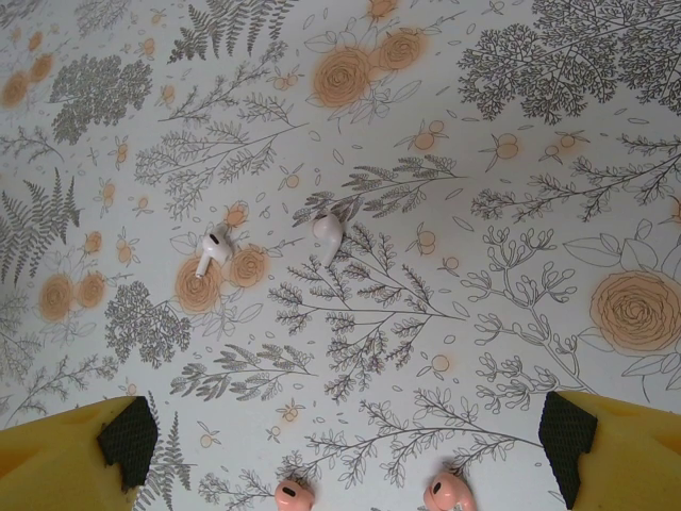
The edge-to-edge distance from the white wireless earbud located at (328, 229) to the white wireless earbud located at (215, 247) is 0.065 metres.
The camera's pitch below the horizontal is 66 degrees.
